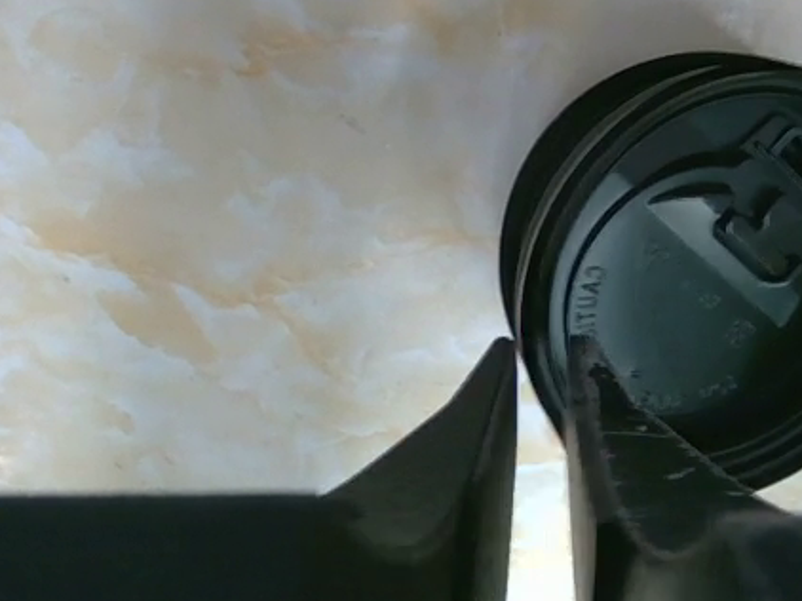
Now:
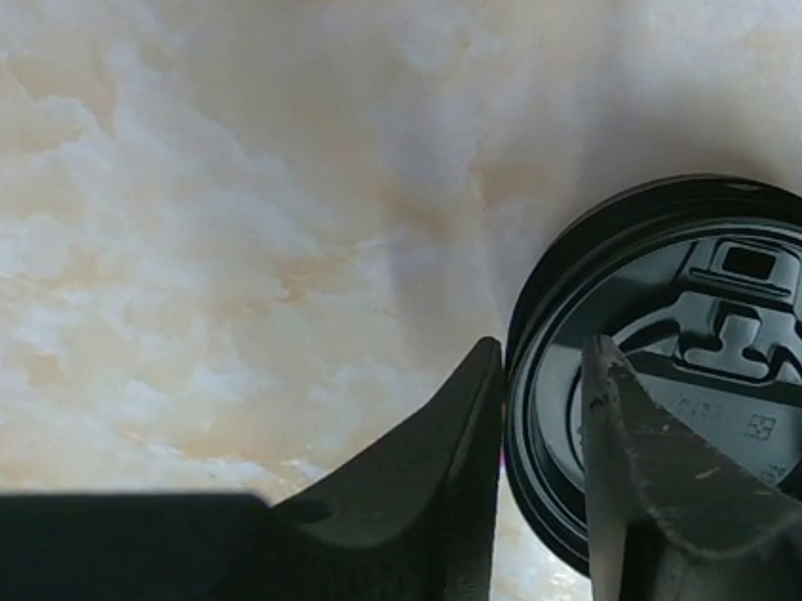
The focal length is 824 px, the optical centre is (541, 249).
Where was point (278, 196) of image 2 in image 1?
out of view
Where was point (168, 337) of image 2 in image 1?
[77, 80]
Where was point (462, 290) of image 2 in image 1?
[445, 121]
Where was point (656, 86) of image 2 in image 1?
out of view
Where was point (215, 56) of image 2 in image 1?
out of view
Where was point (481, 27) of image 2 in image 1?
out of view
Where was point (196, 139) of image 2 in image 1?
out of view
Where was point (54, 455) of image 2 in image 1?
out of view
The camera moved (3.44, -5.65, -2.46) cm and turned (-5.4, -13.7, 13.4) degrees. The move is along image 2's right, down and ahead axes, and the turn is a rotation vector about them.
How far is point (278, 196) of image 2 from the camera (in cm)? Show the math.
Match in image 1: out of view, so can't triangulate
Estimated depth ≈ 19.5 cm
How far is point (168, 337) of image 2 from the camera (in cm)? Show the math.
Match in image 1: (77, 80)
Lens distortion: small
Without the rotation = (77, 80) rotated by (5.4, 13.7, -13.4) degrees = (271, 101)
Parallax in y = 101 - 337 = -236 px
Pixels from centre = 101 - 249 = -148 px
Depth = (focal length · move down - pixels from centre · move ahead) / parallax = (824 · (-5.65) - (-148) · (-2.46)) / (-236) = (-4655.6 - 364.08) / (-236) = -5019.68 / (-236) = 21.3 cm
